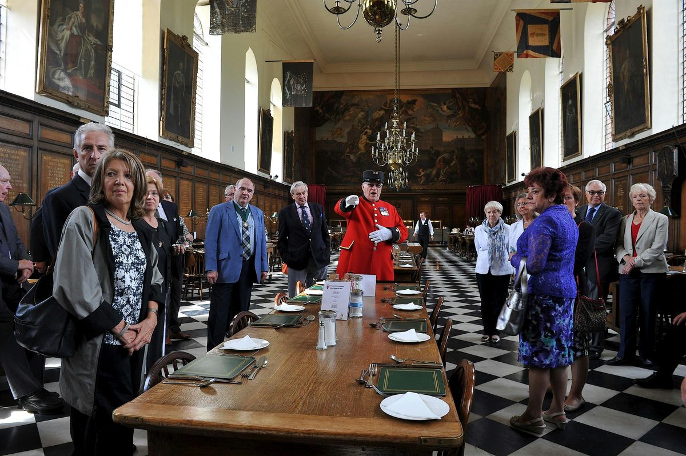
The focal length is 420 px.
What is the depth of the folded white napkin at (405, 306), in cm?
281.2
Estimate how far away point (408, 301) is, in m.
3.04
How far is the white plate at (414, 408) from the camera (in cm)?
132.2
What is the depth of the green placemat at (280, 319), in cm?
246.9
